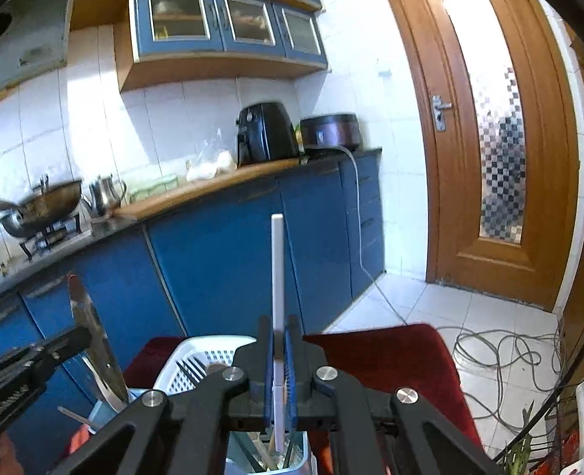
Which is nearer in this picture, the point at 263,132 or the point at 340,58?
the point at 263,132

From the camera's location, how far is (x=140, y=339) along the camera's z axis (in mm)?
577

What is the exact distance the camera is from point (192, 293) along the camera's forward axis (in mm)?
690

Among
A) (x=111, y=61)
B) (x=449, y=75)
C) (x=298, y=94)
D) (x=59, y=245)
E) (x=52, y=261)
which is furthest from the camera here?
(x=298, y=94)

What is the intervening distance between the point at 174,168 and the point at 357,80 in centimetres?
108.6

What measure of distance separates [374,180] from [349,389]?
1.42 m

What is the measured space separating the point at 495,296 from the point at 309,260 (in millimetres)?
1095

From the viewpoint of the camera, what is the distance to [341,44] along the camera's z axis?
119.6cm

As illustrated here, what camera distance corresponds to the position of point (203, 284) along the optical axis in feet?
2.35

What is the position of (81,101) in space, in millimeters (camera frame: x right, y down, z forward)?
(-853, -593, 708)

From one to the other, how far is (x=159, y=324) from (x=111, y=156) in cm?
74.3

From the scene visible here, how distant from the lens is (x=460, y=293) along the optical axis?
4.052 feet

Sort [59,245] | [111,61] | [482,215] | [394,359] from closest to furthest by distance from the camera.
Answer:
1. [394,359]
2. [59,245]
3. [111,61]
4. [482,215]

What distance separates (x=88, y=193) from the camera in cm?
80.9

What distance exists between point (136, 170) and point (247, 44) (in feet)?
2.42

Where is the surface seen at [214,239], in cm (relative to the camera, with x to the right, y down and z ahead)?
(-22.1, 0.4, 72.6)

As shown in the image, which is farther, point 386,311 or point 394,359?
point 386,311

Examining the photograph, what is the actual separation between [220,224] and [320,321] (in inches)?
27.27

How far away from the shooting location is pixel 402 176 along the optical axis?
4.327 ft

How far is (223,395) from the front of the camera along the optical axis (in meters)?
0.06

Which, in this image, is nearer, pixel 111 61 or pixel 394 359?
pixel 394 359

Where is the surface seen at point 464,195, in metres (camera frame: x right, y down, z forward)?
(0.875, -0.227, 1.105)

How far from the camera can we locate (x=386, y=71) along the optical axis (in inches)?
44.00
